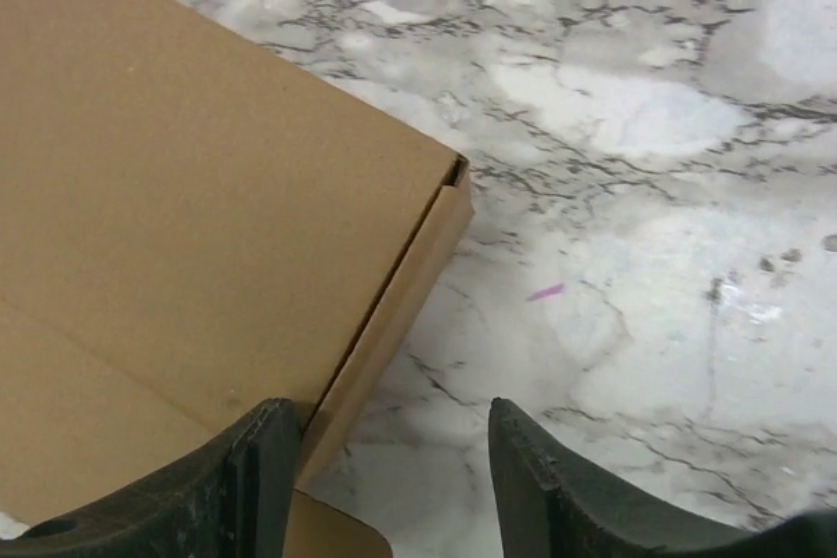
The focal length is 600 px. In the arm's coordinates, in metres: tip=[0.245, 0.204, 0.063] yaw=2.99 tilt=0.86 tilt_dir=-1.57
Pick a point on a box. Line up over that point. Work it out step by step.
Box: pixel (141, 234)
Going straight down, the gripper lands at: (422, 388)
Gap right in the picture ≈ -0.064 m
Gap up in the picture ≈ 0.045 m
Picture right, in the arm's axes = (cos(yaw), sin(yaw)) = (cos(2.99), sin(2.99)) = (-0.989, 0.151)
Picture up, in the arm's axes = (-sin(yaw), cos(yaw)) = (-0.151, -0.989)
Move = gap right × picture right + gap up × picture up = -0.064 × (-0.989, 0.151) + 0.045 × (-0.151, -0.989) = (0.057, -0.054) m
New position = tip + move = (0.245, 0.204) + (0.057, -0.054) = (0.302, 0.150) m
Length of the move = √(0.057² + (-0.054)²) = 0.079 m
Lined up before moving (within 0.02 m)? 0.079 ≥ 0.02, so no
